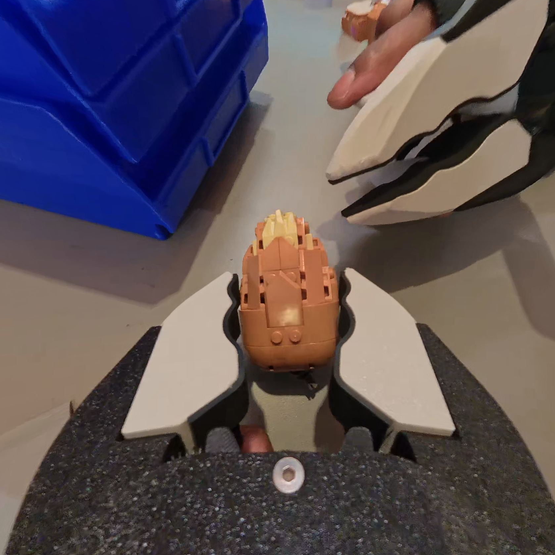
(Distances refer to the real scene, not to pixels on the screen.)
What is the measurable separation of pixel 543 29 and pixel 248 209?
17.1 centimetres

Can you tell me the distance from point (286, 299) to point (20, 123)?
13.0 centimetres

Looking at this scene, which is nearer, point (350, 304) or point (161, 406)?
point (161, 406)

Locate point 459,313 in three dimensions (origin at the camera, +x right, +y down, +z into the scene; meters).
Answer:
(0.123, 0.025, 0.171)

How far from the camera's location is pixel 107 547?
0.040 m

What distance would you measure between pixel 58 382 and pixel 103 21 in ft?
0.563

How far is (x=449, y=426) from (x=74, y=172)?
184 millimetres

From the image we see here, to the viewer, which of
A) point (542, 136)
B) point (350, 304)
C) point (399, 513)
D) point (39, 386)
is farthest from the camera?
point (39, 386)

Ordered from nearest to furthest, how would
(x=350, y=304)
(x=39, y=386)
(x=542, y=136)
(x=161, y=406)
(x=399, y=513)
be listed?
(x=399, y=513)
(x=161, y=406)
(x=350, y=304)
(x=542, y=136)
(x=39, y=386)

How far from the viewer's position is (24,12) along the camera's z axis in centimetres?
8.3

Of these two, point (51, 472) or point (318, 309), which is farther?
point (318, 309)

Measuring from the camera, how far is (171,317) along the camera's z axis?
0.316 ft

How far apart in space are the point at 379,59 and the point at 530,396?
197 mm

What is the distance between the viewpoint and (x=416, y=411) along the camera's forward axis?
0.061m

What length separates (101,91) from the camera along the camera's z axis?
10.7 cm

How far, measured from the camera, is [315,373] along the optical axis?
156mm

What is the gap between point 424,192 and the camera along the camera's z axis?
12.0 centimetres

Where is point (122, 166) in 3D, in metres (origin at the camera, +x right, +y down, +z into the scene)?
(-0.072, -0.051, 0.133)

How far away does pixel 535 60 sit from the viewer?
0.372ft

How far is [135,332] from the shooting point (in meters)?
0.170

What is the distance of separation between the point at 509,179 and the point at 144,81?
6.89 inches

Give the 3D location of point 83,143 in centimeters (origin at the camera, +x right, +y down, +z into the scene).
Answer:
(-7.6, -5.3, 11.4)

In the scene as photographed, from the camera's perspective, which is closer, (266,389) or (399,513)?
(399,513)
